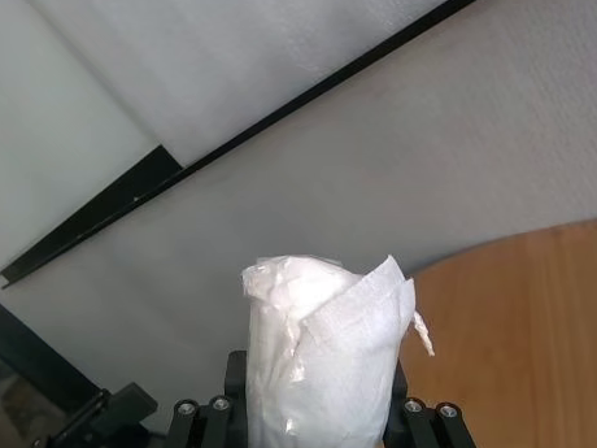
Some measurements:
> Calculate the distance from the bag at pixel (325, 357) to the point at (88, 243). Use a full sentence.
The real-world distance between the bag at pixel (325, 357) and the point at (88, 243) is approximately 110cm.
> Calculate the distance from the point at (535, 142) to the point at (79, 186). Use a full sentence.
The real-world distance between the point at (535, 142) and the point at (79, 186) is approximately 78cm.
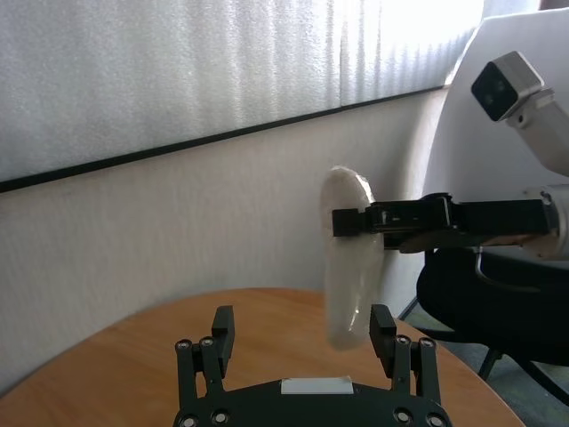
> Calculate the distance from the dark office chair at pixel (498, 311) to the bag at pixel (347, 268). Use a full sentence.
The real-world distance between the dark office chair at pixel (498, 311) and the bag at pixel (347, 268) is approximately 89cm.
> Calculate the distance from the point at (348, 225) to the point at (449, 108). Use a full sentence.
The real-world distance between the point at (348, 225) and the point at (449, 108) is approximately 114cm.
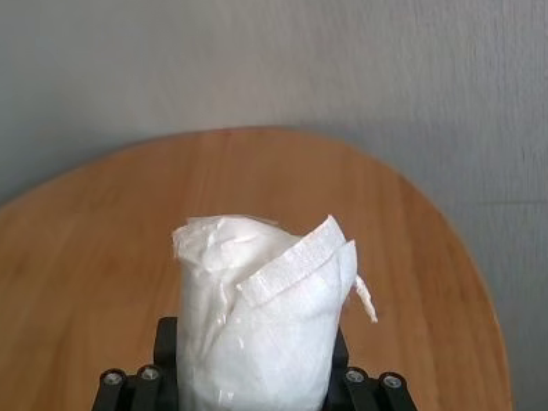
> Calculate the distance from the sandbag at pixel (256, 323) to the point at (165, 61). Use a full sentence.
The real-world distance between the sandbag at pixel (256, 323) and the point at (165, 61) is approximately 47cm.
> Calculate the distance from the point at (166, 390) to the point at (491, 406). Use a full sentence.
The real-world distance between the point at (166, 390) and the point at (491, 406) is approximately 21cm.
